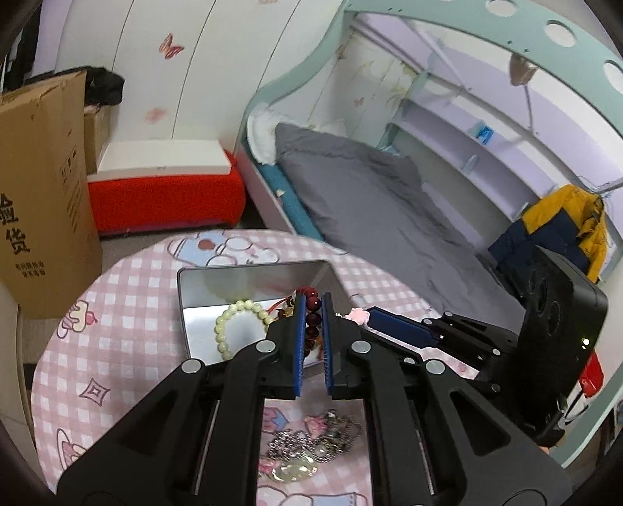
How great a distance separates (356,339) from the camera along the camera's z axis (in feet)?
0.280

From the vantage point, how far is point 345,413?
18.5cm

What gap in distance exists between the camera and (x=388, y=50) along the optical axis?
1150mm

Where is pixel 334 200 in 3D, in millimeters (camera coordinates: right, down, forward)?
(82, -150, 916)

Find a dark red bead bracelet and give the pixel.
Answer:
(312, 319)

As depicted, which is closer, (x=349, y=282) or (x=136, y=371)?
(x=136, y=371)

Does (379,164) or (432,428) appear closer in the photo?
(432,428)

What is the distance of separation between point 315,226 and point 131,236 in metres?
0.903

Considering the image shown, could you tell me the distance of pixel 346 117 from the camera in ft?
4.837

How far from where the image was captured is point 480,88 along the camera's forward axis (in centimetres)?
109.7

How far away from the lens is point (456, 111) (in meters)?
1.280

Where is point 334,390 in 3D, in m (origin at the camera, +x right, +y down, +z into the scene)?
(0.007, 0.048, 0.066)

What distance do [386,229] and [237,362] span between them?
0.905 m

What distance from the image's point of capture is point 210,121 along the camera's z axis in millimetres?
1075

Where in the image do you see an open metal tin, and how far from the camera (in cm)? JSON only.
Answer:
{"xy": [249, 278], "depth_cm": 20.5}

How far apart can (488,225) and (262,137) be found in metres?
1.426

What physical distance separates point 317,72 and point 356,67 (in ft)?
0.915

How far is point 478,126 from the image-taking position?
1.139 meters

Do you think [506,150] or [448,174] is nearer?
[506,150]
